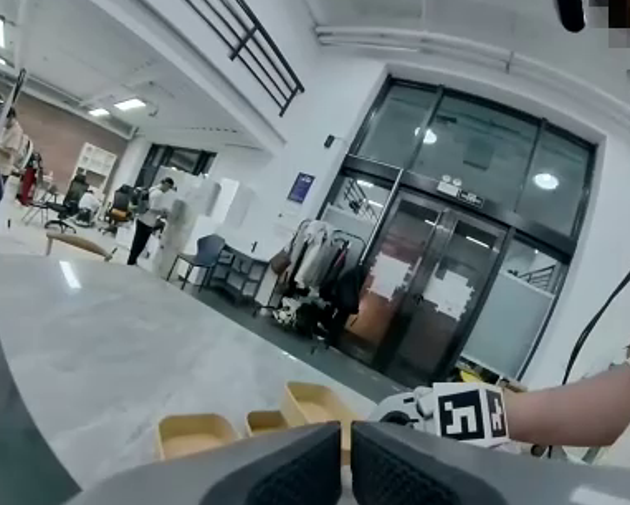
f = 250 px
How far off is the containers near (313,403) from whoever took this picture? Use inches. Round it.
16in
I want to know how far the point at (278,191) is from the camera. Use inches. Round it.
152in
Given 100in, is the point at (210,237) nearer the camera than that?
nope
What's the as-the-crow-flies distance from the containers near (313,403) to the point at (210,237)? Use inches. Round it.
137in
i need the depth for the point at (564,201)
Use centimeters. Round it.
247cm
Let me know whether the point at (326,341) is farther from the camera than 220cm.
yep
